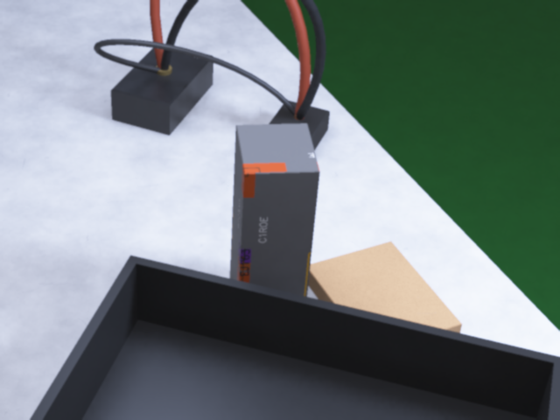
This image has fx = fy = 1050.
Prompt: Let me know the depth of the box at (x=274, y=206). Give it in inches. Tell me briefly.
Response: Looks like 36.4 inches.

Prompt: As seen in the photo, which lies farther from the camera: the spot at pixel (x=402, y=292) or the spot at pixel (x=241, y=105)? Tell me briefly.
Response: the spot at pixel (x=241, y=105)

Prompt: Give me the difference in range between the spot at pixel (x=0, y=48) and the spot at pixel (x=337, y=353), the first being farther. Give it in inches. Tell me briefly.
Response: About 17.0 inches.

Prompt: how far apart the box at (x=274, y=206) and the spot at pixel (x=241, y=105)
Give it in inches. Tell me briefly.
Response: Best guess: 16.6 inches.

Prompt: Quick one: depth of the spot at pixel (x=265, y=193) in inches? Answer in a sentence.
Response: That's 36.0 inches.

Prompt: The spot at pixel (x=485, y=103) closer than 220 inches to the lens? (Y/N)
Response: Y.

